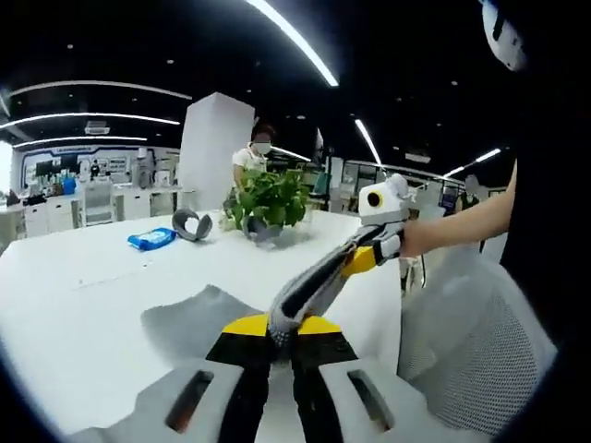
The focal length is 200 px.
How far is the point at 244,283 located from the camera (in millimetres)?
435

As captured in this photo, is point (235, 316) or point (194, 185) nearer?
point (235, 316)

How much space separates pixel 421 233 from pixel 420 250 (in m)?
0.03

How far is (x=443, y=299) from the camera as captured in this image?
0.26 m

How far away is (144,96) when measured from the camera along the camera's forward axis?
2.64 metres

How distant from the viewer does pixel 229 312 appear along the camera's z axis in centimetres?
31.4

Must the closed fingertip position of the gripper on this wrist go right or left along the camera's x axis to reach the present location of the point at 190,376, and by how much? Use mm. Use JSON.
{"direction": "left", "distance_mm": 29}

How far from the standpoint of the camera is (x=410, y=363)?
0.21 meters

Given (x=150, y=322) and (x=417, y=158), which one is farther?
(x=417, y=158)

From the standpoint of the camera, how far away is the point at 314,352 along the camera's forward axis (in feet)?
0.21

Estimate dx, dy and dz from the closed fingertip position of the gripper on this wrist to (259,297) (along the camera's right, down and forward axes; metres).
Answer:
(-0.056, 0.103, 0.264)

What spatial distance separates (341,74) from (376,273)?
2.99 metres

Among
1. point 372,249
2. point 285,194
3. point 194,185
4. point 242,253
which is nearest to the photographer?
point 372,249

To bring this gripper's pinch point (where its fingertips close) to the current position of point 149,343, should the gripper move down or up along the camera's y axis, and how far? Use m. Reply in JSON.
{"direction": "down", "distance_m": 0.126}

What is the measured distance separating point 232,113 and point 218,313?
3784 millimetres

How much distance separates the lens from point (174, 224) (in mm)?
666

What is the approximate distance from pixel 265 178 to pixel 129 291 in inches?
24.27

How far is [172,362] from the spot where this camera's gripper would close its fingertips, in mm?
210

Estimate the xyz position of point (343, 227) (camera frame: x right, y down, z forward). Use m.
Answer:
(0.356, 0.020, 1.230)

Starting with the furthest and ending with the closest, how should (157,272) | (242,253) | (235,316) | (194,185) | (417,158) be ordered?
(417,158) → (194,185) → (242,253) → (157,272) → (235,316)

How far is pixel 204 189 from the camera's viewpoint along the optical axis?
3116 millimetres

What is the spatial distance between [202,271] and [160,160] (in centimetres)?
626.3

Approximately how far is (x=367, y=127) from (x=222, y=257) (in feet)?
15.12

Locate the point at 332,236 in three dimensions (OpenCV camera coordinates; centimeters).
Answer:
(22.4, 6.1, 95.6)

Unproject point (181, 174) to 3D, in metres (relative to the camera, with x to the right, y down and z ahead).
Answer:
(-2.160, -1.004, 3.467)

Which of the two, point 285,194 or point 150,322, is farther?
point 285,194

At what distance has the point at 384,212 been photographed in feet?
0.91
